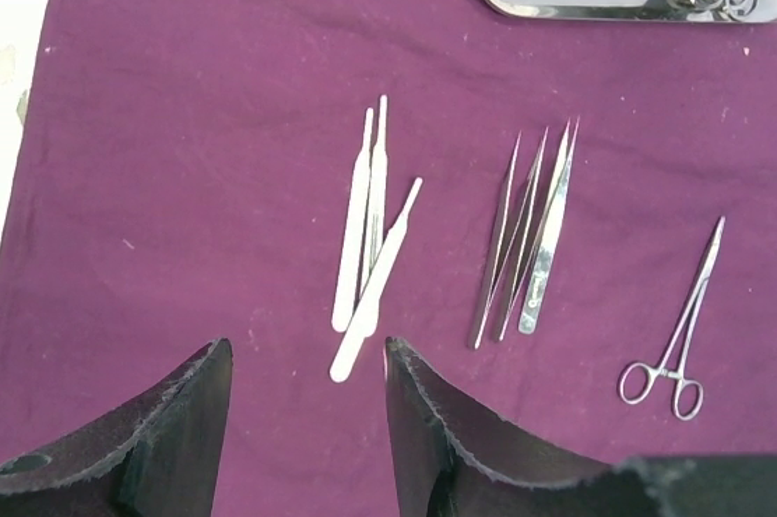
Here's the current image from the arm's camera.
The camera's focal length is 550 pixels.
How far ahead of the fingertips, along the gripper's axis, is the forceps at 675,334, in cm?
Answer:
12.1cm
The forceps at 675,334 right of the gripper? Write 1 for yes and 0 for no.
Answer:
1
